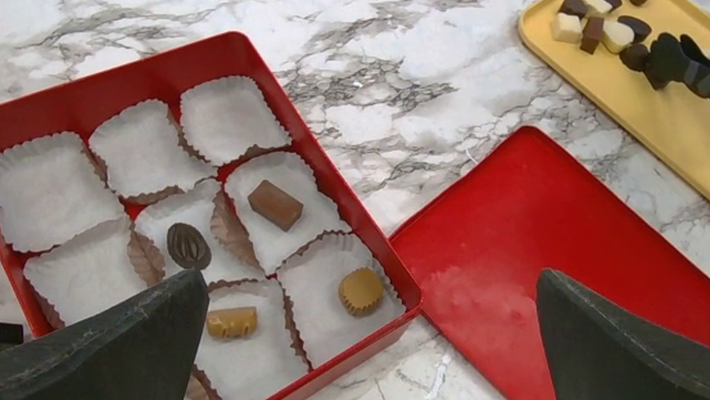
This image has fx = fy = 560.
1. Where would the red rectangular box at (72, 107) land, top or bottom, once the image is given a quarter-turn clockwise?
top
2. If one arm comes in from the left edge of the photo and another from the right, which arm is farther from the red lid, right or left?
left
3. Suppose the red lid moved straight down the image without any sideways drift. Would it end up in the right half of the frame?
yes
